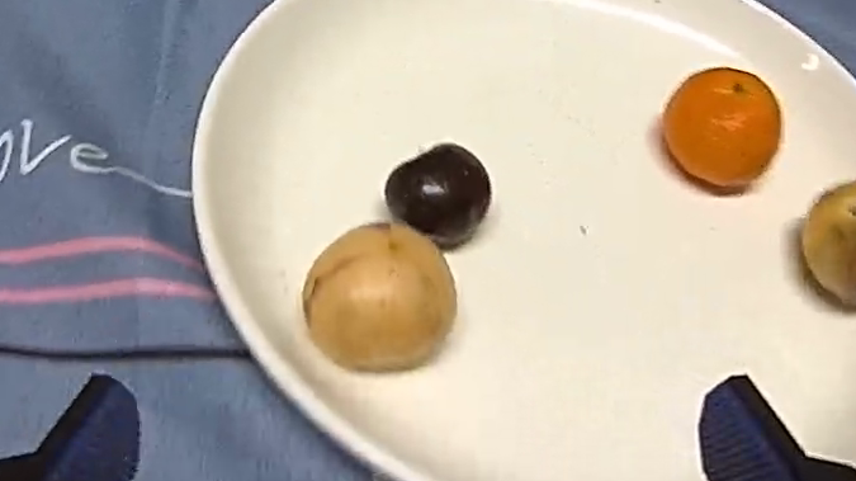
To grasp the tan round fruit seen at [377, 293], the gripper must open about 4.0 centimeters.
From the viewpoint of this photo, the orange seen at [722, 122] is 25.5 centimeters away.
